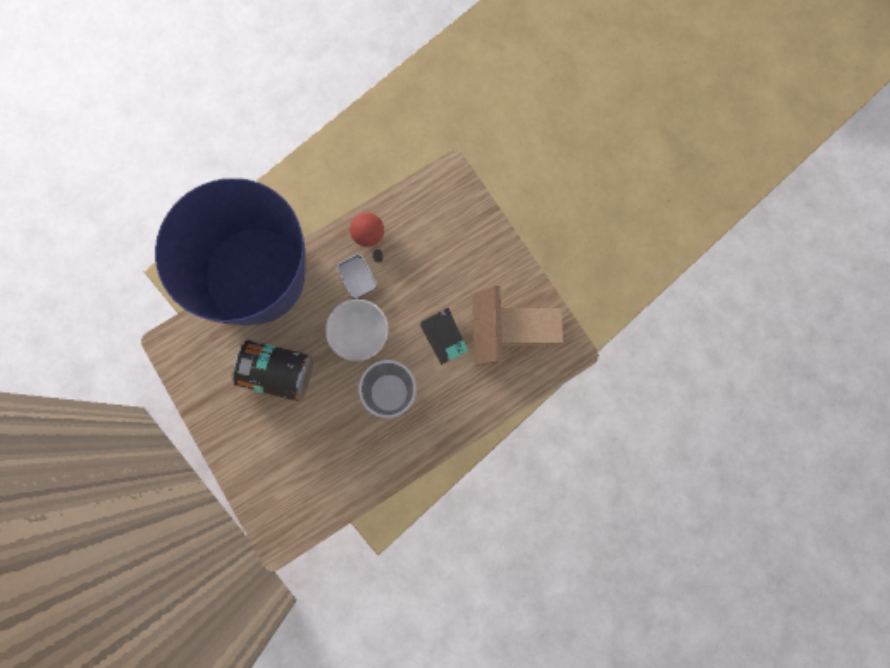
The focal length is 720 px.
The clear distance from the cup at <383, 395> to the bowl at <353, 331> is 0.025 metres.
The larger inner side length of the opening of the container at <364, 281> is 0.062 metres.
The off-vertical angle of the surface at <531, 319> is 90 deg.
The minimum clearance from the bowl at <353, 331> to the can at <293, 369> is 0.033 metres.
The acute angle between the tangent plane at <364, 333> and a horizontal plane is 1 deg.
